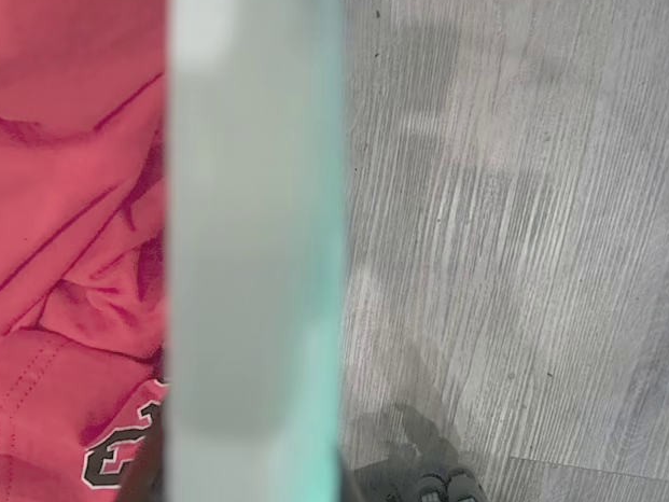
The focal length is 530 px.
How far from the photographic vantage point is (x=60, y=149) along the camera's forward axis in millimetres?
139

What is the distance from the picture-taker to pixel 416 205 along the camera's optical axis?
0.400 meters

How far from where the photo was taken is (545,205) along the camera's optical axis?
0.399m

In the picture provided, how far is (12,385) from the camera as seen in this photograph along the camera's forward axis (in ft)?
0.546

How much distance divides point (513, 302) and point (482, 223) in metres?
0.062

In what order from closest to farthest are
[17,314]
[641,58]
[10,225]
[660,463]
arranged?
[10,225]
[17,314]
[641,58]
[660,463]

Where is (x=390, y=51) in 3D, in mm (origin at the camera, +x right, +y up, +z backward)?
(38, 140, -384)

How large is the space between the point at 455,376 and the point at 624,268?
5.40 inches

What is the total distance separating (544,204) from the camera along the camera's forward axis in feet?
1.310

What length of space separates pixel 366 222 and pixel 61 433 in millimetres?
272

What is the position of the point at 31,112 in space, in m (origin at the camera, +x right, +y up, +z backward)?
(-0.082, 0.038, -0.132)

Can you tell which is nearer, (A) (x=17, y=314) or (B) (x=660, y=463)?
(A) (x=17, y=314)

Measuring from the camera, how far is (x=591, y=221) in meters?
0.401

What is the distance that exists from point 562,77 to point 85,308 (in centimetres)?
34.8

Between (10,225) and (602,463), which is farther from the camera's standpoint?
(602,463)

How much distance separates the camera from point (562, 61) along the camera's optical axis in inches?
15.25

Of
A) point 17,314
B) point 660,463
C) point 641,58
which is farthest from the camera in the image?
point 660,463

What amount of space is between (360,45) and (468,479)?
1.065 feet

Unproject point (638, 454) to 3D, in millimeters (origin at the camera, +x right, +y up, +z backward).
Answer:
(222, -151, -436)

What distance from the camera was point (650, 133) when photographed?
15.52 inches

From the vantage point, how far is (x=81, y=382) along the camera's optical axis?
17.7cm

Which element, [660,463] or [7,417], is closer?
[7,417]

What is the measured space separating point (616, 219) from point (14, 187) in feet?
1.260
